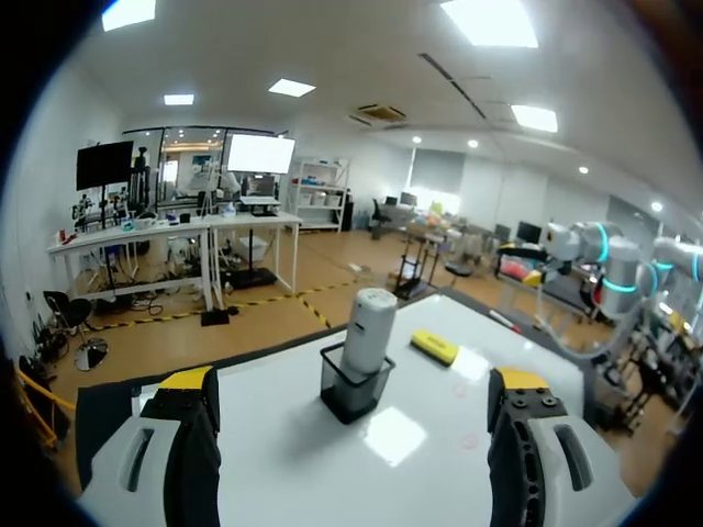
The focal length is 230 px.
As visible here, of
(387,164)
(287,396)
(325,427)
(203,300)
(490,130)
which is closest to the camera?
(325,427)

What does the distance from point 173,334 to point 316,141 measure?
4566 millimetres

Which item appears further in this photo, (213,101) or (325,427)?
(213,101)

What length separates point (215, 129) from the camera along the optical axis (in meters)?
3.958

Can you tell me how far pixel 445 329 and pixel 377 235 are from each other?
15.334ft

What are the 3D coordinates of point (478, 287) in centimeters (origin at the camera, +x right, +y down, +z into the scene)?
(190.6, 24.6, 330.2)

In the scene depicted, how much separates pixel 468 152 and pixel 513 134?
1.855m

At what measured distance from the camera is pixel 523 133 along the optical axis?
246.6 centimetres

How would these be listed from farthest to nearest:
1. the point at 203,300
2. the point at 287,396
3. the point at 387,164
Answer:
the point at 387,164, the point at 203,300, the point at 287,396

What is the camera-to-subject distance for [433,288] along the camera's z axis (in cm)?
298.6

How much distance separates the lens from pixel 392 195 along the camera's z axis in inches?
232.86

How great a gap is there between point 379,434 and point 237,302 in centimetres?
195.6

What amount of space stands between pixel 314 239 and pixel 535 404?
430.8 centimetres

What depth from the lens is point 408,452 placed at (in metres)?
0.246

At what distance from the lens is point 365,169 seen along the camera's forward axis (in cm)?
526.8

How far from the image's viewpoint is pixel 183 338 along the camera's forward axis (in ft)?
4.202

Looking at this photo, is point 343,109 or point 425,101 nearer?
point 425,101

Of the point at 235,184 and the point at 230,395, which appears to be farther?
the point at 235,184

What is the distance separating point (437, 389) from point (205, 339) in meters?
1.584

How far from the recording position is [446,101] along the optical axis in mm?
2485

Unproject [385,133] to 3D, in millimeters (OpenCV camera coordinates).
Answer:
(632, -3099, 4542)

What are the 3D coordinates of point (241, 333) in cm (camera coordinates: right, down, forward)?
(-85.0, 45.5, 152.0)

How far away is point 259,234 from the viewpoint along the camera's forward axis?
4103 millimetres
